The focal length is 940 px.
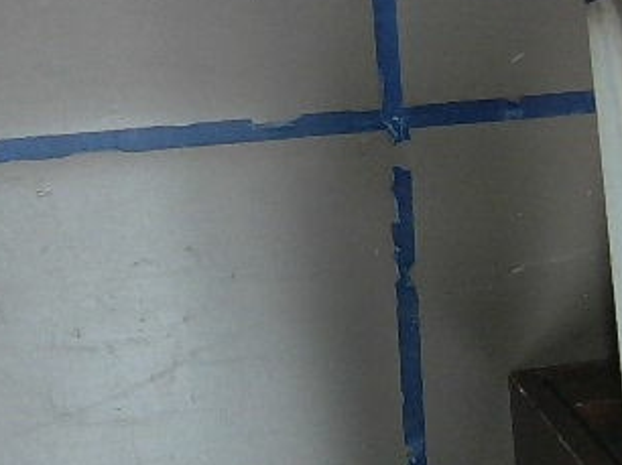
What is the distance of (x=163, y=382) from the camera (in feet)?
1.429

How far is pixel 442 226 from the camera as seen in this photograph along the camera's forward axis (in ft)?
1.406

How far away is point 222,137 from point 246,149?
0.039 ft

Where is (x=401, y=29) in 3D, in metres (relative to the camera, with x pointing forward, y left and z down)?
(0.413, -0.039, -0.088)

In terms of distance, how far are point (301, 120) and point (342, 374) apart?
11.9 centimetres

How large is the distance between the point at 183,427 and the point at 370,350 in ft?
0.312

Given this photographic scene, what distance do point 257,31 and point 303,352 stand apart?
146 millimetres

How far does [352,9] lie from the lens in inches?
16.16

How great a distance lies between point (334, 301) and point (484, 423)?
3.69 inches

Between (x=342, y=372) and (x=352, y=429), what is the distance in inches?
1.13

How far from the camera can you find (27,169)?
0.416 meters

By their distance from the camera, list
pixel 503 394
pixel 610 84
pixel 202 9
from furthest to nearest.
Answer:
pixel 503 394 → pixel 202 9 → pixel 610 84

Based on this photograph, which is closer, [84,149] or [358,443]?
[84,149]

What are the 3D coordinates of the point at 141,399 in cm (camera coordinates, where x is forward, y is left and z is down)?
(43.6, 7.9, 7.8)

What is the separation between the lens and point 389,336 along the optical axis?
436mm

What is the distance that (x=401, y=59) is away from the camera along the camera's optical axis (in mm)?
415

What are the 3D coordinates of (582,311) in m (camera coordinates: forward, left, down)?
(0.438, -0.126, 0.037)

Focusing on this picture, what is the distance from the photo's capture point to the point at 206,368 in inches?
17.14

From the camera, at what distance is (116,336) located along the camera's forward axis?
431 millimetres

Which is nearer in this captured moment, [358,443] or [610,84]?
[610,84]

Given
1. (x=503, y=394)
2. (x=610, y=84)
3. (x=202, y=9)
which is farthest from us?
(x=503, y=394)

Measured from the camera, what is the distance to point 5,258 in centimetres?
42.3

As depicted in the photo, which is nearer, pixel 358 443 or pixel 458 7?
pixel 458 7
